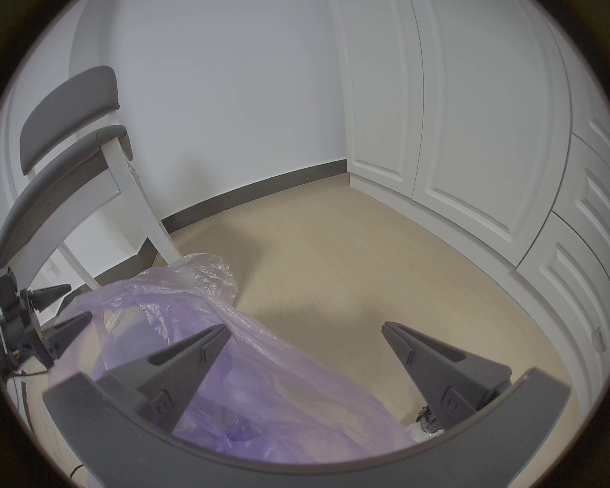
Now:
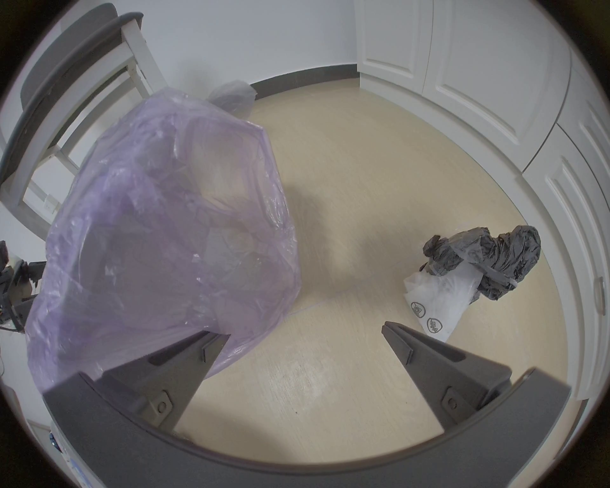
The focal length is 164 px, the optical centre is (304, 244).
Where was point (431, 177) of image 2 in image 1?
[428, 301]
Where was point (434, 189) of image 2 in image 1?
[432, 316]
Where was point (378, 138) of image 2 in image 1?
[374, 258]
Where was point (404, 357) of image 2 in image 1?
on the gripper
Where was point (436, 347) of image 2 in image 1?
on the gripper
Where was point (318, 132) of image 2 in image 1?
[314, 254]
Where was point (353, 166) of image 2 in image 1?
[351, 302]
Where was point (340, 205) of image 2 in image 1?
[340, 355]
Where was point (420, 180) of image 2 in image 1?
[418, 309]
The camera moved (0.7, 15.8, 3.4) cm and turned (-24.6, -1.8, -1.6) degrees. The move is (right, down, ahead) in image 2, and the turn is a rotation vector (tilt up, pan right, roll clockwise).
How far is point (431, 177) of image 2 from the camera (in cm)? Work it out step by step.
In image 1: (428, 301)
Lens distortion: too large to triangulate
Depth ≈ 31.2 cm
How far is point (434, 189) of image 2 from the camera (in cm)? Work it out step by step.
In image 1: (432, 316)
Lens distortion: too large to triangulate
Depth ≈ 29.7 cm
